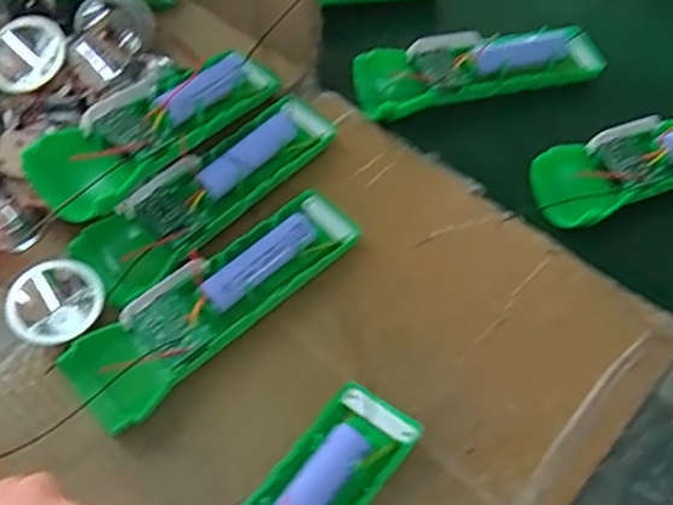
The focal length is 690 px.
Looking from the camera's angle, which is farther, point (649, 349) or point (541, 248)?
point (541, 248)

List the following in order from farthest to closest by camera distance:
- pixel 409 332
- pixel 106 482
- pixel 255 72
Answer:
pixel 255 72 → pixel 409 332 → pixel 106 482

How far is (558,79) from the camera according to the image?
448 millimetres

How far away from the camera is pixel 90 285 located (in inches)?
13.72

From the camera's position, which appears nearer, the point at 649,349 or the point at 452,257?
the point at 649,349

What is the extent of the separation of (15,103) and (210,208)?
11.6cm

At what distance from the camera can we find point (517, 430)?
1.090ft

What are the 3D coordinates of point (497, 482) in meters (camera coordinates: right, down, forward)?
(0.075, 0.106, 0.320)

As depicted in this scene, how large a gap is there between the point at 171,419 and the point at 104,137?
14.5cm

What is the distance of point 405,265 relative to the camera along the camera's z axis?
0.379m

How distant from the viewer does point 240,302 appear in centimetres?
34.5

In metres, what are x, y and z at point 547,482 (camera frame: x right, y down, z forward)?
(0.097, 0.105, 0.317)

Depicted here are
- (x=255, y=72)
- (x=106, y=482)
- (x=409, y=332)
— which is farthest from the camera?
(x=255, y=72)

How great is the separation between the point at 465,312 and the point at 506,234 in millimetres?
53

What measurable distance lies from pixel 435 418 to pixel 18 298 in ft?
0.701

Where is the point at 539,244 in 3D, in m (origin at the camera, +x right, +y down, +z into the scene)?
(0.112, -0.004, 0.382)

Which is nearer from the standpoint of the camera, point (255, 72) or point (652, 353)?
point (652, 353)

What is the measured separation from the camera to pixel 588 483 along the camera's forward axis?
1.057ft

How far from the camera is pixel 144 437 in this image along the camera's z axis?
1.106 feet

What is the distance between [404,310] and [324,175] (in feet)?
0.318

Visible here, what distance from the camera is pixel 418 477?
12.80 inches

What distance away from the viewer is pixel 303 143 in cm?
40.4

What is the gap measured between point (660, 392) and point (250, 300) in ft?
0.678
